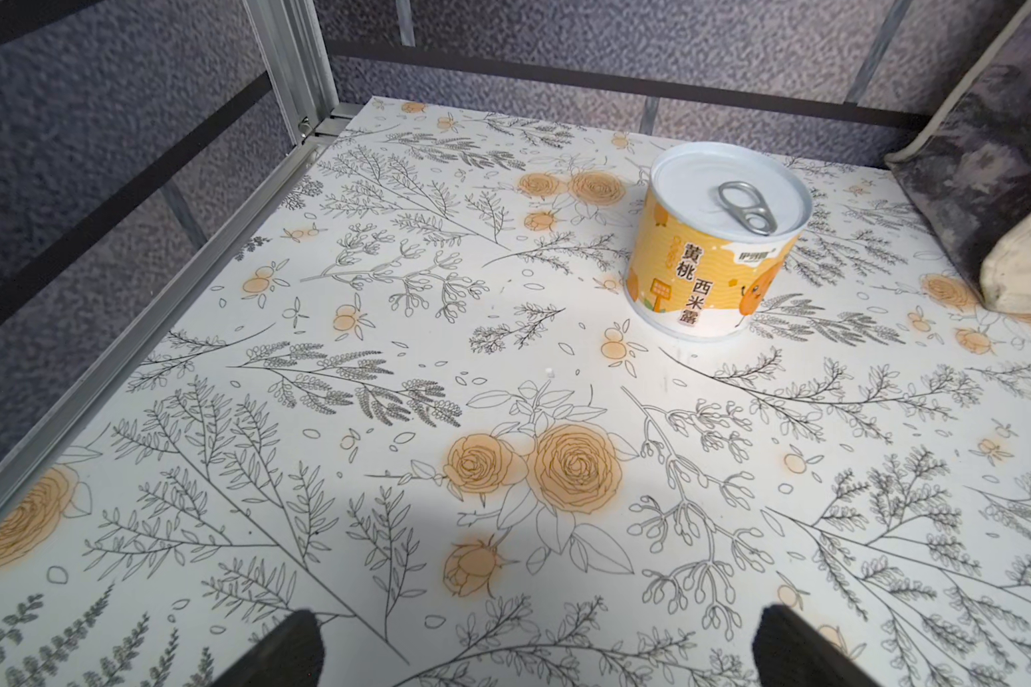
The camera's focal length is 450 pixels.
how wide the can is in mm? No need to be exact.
68mm.
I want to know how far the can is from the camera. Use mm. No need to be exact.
196mm.
